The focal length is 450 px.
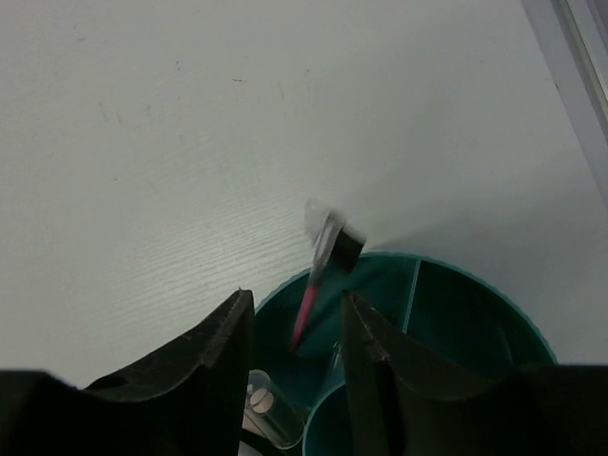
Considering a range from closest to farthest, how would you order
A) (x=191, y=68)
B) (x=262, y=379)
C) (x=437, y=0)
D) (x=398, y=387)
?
(x=398, y=387) → (x=262, y=379) → (x=437, y=0) → (x=191, y=68)

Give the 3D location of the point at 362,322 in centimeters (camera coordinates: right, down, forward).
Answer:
(1.4, 2.3, 10.8)

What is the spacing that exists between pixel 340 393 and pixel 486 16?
237mm

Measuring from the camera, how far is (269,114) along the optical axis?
290mm

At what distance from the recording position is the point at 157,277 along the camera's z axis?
30.0 centimetres

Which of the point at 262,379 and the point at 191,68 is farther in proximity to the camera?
the point at 191,68

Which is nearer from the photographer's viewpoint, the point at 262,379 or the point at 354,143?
the point at 262,379

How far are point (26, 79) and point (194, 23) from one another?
0.132m

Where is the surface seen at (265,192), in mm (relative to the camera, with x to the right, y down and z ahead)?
(-25, -23, 290)

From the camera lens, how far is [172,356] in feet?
0.286

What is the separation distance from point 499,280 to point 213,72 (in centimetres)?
22.5

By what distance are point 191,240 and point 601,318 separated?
0.257m

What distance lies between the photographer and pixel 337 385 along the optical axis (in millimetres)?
165

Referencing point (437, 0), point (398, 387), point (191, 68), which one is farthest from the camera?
point (191, 68)

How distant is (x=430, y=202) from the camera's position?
27.5cm

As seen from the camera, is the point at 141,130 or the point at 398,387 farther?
the point at 141,130

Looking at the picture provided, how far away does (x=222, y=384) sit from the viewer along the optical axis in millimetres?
96

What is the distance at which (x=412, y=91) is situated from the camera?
0.909 ft

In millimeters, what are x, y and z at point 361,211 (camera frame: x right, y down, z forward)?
(36, -10, 281)

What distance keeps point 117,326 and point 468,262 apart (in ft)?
0.777

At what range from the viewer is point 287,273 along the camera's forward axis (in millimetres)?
287

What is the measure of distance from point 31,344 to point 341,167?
0.256 metres

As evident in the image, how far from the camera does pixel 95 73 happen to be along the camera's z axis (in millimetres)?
309
